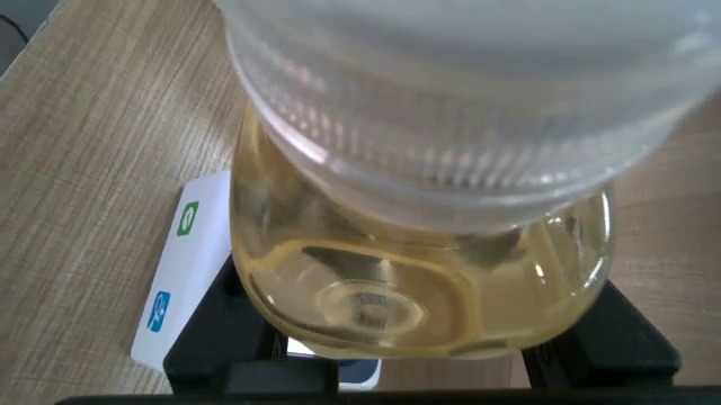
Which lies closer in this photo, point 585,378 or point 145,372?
point 585,378

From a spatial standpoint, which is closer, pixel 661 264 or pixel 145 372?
pixel 145 372

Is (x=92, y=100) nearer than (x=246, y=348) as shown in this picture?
No

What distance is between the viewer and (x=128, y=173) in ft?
0.632

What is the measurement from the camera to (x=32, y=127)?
0.169 metres

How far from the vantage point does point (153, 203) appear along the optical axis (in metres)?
0.198

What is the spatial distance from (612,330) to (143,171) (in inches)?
8.35

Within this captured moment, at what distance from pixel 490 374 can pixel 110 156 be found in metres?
0.392

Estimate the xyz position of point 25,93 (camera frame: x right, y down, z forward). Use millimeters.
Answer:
(-155, -49, 169)

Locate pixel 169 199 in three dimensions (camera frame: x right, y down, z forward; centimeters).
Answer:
(-10.6, 0.0, 20.3)

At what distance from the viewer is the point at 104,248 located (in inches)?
7.10

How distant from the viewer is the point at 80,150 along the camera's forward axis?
0.591 feet

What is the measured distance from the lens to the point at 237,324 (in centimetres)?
7.4

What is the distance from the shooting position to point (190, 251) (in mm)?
169

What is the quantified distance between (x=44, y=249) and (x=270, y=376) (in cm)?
16.3

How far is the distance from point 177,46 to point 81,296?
14.7 centimetres

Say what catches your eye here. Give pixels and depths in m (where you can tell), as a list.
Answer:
- bottle (423, 203)
- scanner (185, 280): 0.163 m

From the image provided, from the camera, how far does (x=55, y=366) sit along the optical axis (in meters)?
0.162
